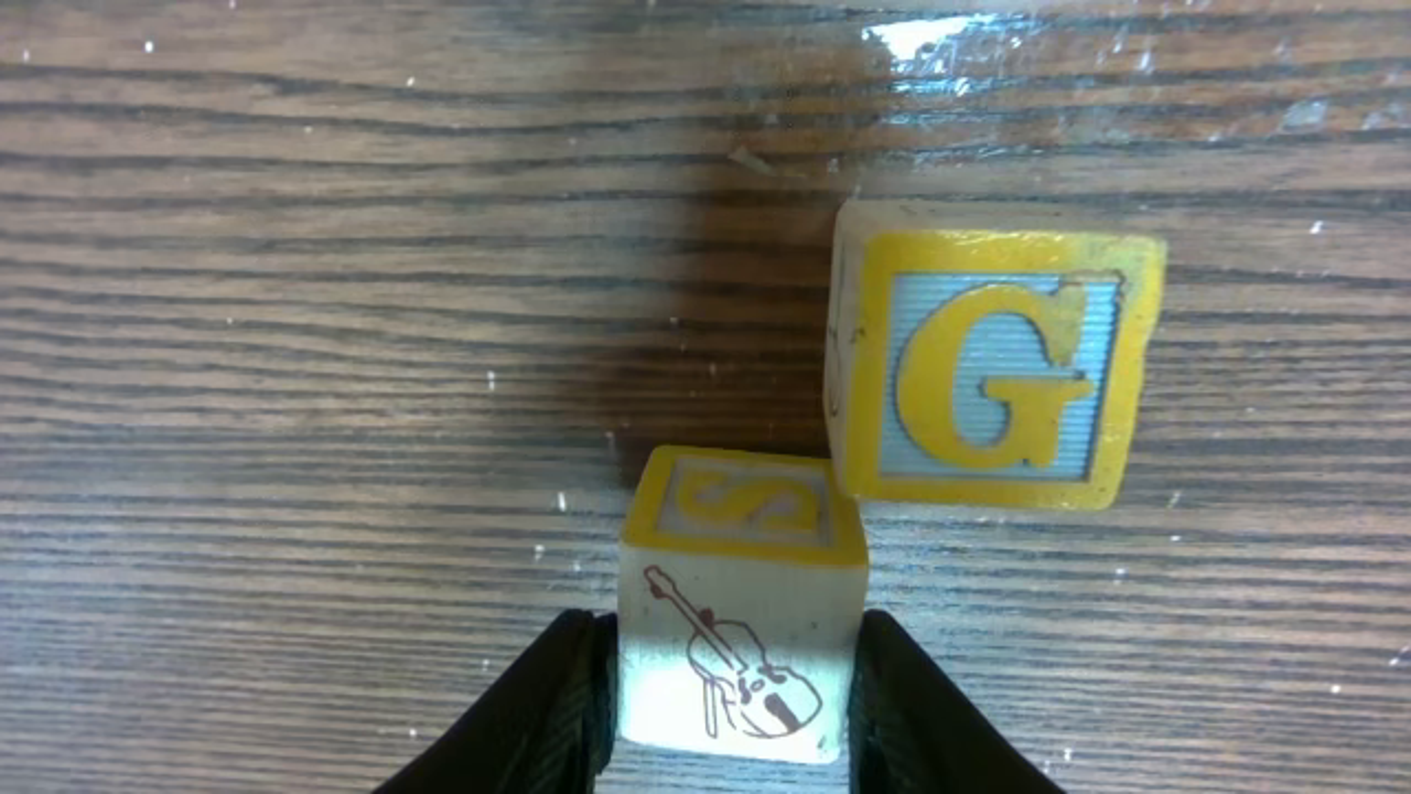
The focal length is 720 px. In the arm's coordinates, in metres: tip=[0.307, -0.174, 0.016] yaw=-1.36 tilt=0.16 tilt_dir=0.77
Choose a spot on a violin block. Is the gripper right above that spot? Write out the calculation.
Violin block: at (741, 581)
Going straight down, the gripper lands at: (702, 652)
Gap right in the image ≈ 0.005 m
Gap up in the image ≈ 0.015 m
Image right, in the arm's axes = (cos(yaw), sin(yaw)) = (cos(-1.36), sin(-1.36)) = (0.209, -0.978)
Image up, in the arm's axes = (-sin(yaw), cos(yaw)) = (0.978, 0.209)
Move = gap right × image right + gap up × image up = 0.005 × (0.209, -0.978) + 0.015 × (0.978, 0.209) = (0.016, -0.002) m
New position = tip + move = (0.307, -0.174) + (0.016, -0.002) = (0.323, -0.176) m
Length of the move = √(0.016² + (-0.002)²) = 0.016 m
Lined up (within 0.02 m)? 0.016 < 0.02, so yes
